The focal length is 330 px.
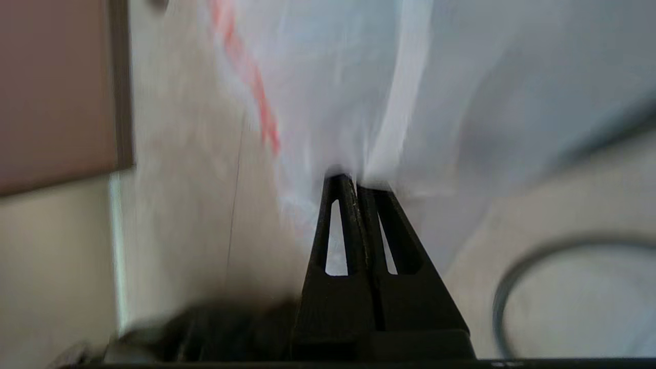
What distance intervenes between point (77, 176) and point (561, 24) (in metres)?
0.85

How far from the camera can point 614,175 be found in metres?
0.34

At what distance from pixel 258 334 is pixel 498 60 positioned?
500 millimetres

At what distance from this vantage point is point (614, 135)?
13.24 inches

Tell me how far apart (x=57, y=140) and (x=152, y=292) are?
43.8cm

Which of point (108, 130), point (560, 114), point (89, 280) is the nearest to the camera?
point (560, 114)

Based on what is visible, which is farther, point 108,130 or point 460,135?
point 108,130

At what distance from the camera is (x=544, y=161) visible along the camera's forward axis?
372mm

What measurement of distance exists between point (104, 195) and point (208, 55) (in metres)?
0.49

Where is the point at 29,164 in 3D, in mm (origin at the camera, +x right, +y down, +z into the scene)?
(-559, -38, 608)

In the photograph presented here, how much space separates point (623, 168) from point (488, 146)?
0.429ft

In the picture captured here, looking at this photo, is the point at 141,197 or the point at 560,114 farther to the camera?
the point at 141,197

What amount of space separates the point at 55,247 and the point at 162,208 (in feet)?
0.89

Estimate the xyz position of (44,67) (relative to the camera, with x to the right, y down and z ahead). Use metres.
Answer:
(-0.499, -0.206, 0.573)

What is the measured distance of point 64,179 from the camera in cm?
66.4

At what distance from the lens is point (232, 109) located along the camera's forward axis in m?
0.57

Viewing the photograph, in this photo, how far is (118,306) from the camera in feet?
3.06

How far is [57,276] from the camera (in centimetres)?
77.8

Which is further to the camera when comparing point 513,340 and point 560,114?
point 513,340

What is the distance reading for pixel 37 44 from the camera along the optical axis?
0.55m

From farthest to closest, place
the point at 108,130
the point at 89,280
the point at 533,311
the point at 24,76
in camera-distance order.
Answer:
the point at 89,280, the point at 108,130, the point at 24,76, the point at 533,311

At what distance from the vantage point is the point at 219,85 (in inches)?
22.59

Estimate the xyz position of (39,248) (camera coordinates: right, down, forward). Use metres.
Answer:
(-0.651, 0.142, 0.731)
